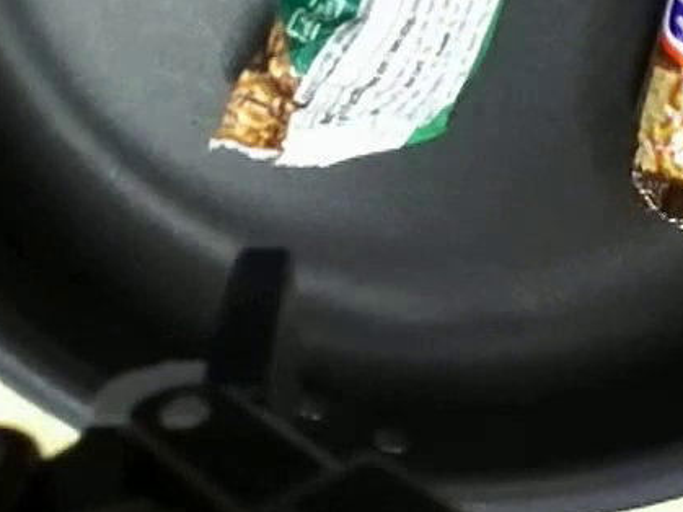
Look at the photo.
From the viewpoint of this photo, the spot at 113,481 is 11.6 cm away.
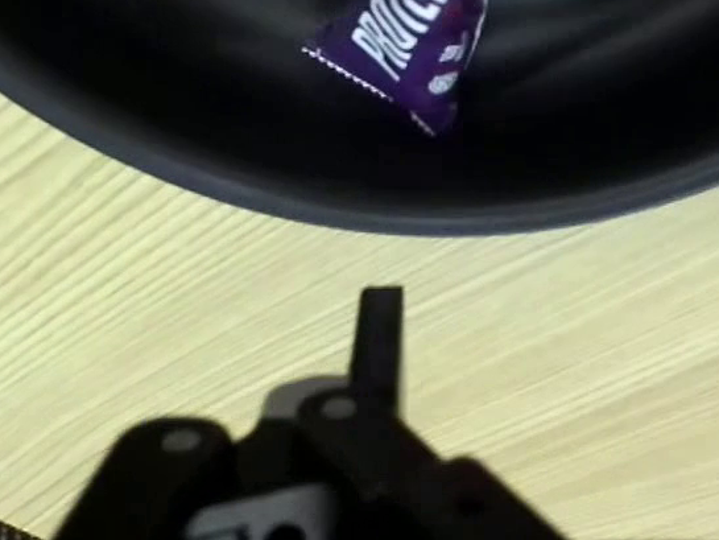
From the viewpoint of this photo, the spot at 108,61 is 25.9 cm away.
